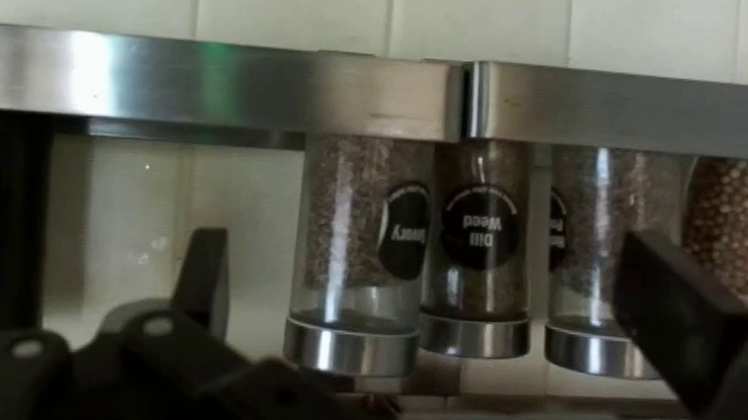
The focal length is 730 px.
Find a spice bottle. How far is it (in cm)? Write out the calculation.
Position in the image: (367, 174)
Edges: (347, 373), (373, 139)
Size in pixels = √((373 - 347)² + (373 - 139)²) = 235 px
Actual size ≈ 7.5 cm
Depth = focal length · actual size / size in pixels = 730 · 7.5 / 235 = 23.3 cm
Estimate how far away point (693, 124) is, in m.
0.237
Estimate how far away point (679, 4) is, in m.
0.330
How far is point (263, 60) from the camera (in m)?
0.216
